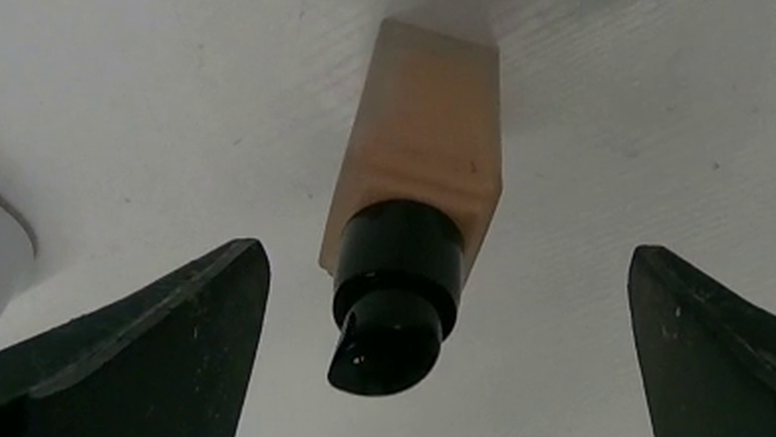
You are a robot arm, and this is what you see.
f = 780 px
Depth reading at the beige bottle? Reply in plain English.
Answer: The beige bottle sits about 14.6 centimeters away.
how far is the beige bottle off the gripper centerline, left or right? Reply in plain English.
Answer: Roughly 0.5 centimeters left.
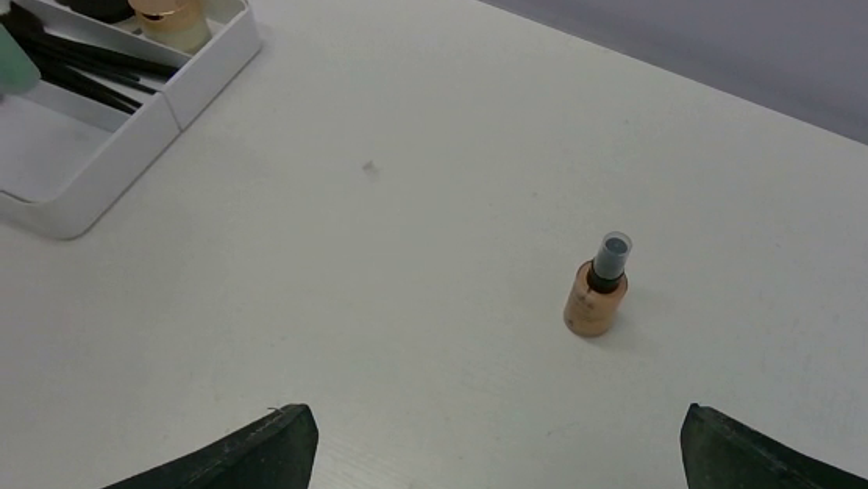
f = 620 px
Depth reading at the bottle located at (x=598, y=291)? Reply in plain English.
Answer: The bottle located at (x=598, y=291) sits about 41.6 centimeters away.
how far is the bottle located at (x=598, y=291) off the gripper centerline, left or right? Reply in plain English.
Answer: Roughly 6.9 centimeters right.
